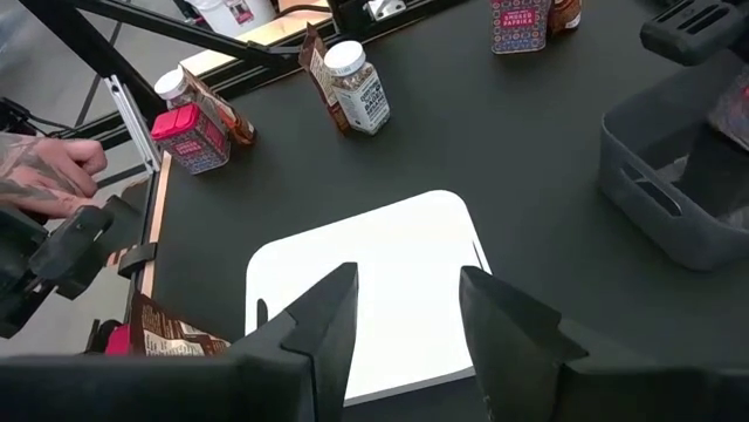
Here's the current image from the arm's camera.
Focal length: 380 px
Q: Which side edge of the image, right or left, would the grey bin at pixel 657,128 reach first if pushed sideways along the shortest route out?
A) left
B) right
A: B
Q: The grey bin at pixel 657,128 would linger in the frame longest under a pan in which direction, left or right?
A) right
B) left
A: A
